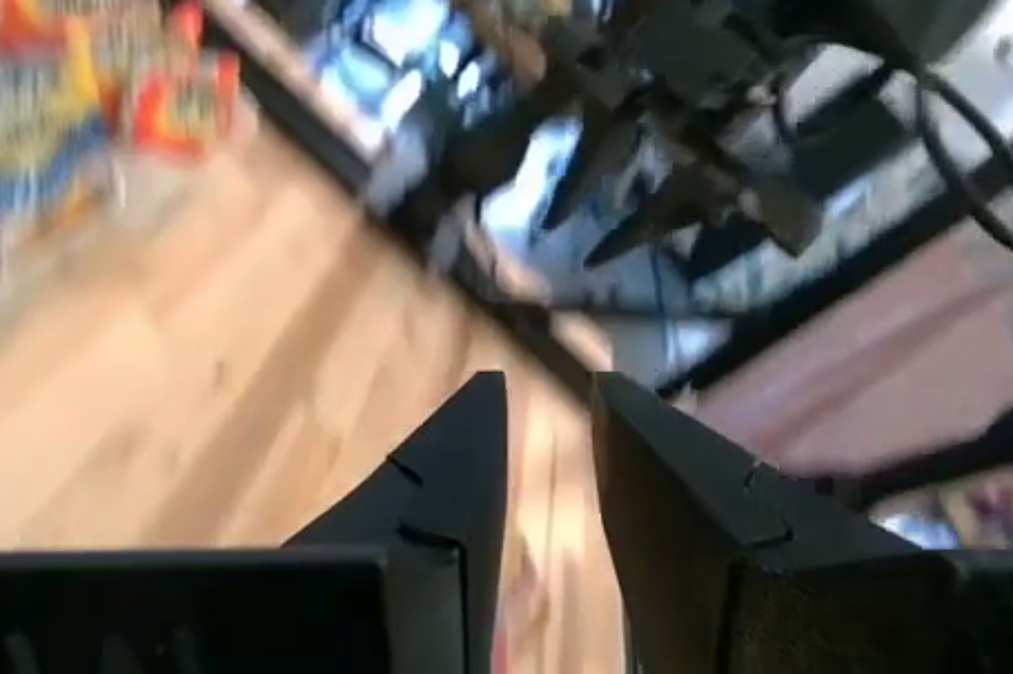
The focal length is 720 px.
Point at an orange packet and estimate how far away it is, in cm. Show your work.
Pixel: (188, 98)
Endpoints: (184, 70), (184, 159)
Span in the image = 159 - 70 = 89 px
Actual span: about 6.1 cm
Depth = focal length * actual span / span in the image = 720 * 6.1 / 89 = 49.3 cm
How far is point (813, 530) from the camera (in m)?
0.061
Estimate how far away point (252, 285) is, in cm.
60.1
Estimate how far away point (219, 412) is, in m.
0.491
